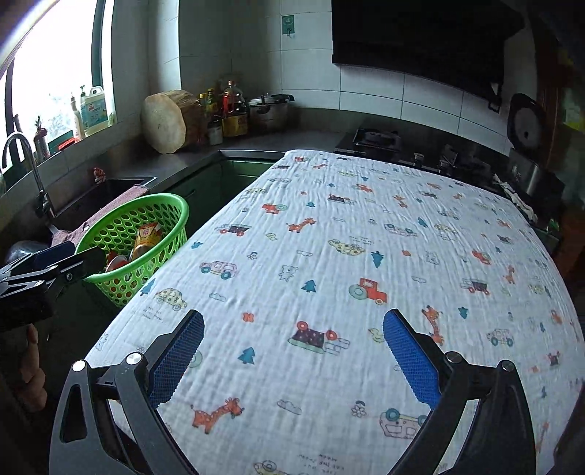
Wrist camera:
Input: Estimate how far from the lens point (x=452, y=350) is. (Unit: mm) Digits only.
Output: 178
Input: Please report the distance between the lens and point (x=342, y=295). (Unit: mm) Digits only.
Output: 249
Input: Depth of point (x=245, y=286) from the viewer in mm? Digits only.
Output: 261
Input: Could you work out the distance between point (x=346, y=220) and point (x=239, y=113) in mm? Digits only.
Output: 837
